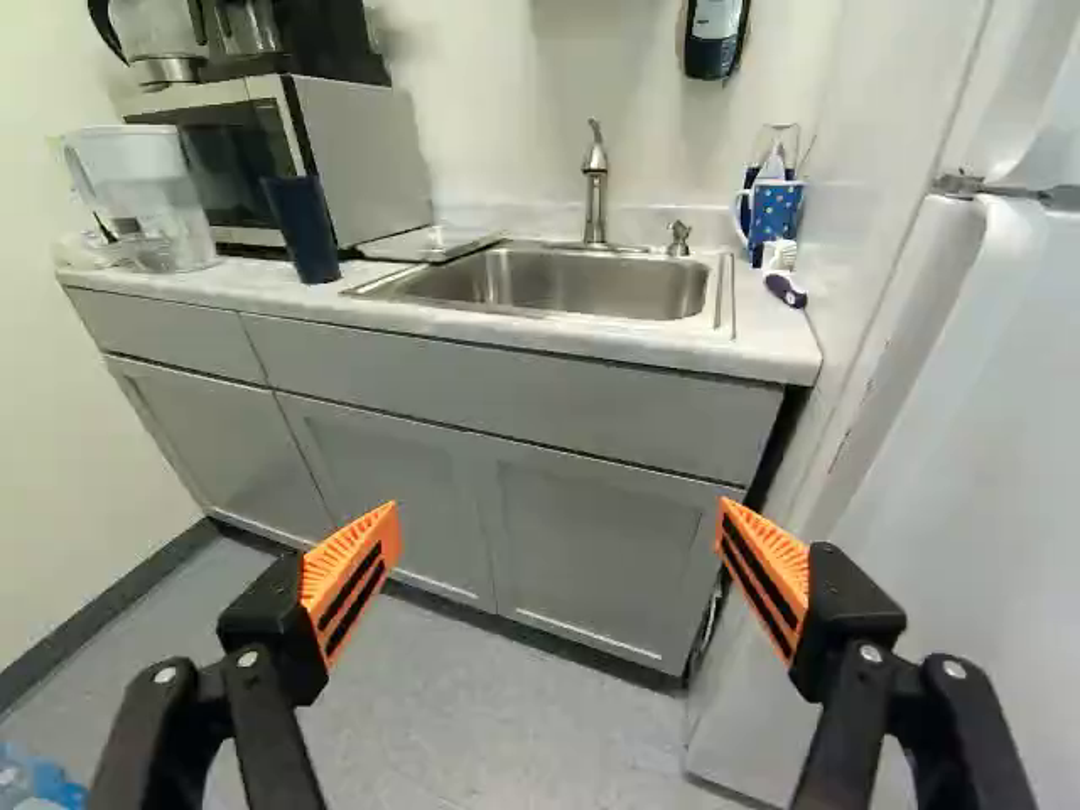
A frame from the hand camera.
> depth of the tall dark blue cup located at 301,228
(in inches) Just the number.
26.4
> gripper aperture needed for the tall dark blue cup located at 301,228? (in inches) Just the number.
3.1
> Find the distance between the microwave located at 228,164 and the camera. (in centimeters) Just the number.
79.1
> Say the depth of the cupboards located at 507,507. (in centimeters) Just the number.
76.5
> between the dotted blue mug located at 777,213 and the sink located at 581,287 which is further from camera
sink
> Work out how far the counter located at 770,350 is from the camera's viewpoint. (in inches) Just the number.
18.3
